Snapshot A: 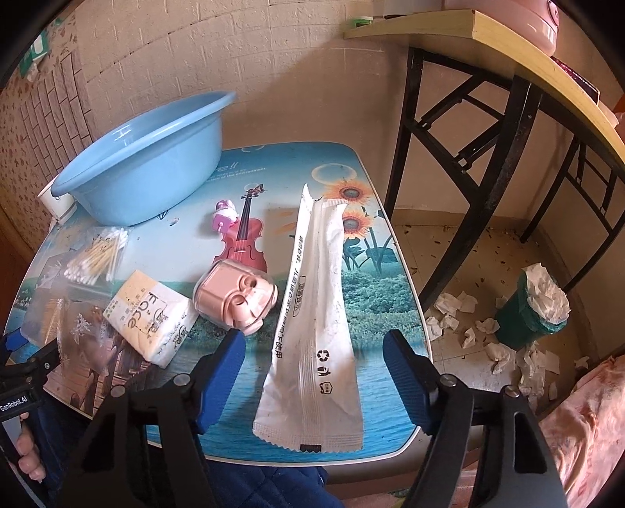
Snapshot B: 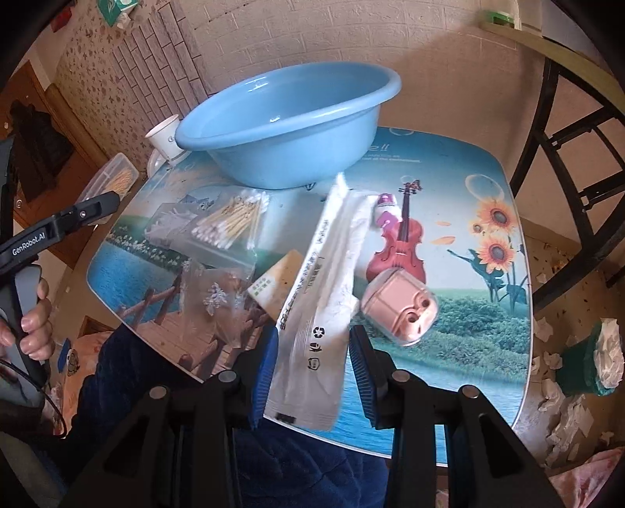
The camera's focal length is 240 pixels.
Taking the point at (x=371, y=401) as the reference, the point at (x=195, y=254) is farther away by 11.5 cm.
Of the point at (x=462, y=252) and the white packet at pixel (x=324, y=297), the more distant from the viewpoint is the point at (x=462, y=252).
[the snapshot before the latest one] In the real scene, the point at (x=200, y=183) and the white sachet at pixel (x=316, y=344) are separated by 21.8 cm, point to point.
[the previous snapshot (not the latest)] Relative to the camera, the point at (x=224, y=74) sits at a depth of 48.0 cm.
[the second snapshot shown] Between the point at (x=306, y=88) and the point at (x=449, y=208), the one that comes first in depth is the point at (x=449, y=208).
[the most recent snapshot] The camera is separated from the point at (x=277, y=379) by 10.5 cm.
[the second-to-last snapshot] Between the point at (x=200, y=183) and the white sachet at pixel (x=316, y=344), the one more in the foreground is the white sachet at pixel (x=316, y=344).
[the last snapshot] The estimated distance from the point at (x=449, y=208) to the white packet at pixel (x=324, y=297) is 16.2 cm.
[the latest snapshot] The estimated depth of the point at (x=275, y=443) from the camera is 14.5 cm.
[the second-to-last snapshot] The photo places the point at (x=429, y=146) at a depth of 42.4 cm.
